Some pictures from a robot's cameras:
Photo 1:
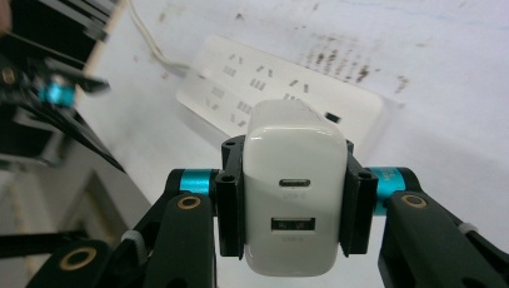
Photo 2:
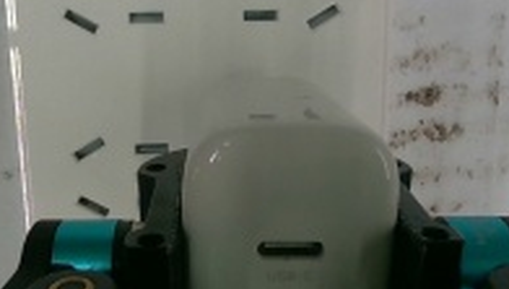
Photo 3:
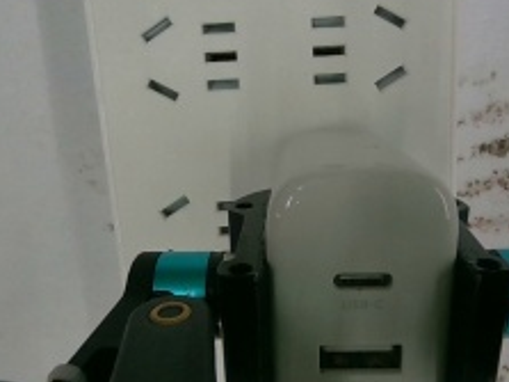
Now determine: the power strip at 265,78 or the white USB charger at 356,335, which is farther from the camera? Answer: the power strip
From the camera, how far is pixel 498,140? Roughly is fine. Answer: about 6 in
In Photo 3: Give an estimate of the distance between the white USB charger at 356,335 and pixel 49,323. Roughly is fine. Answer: about 5 in
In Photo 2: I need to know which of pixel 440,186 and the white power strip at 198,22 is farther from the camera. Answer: pixel 440,186
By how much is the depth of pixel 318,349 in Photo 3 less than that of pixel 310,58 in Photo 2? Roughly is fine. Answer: 2 in
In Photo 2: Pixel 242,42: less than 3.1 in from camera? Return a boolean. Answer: false
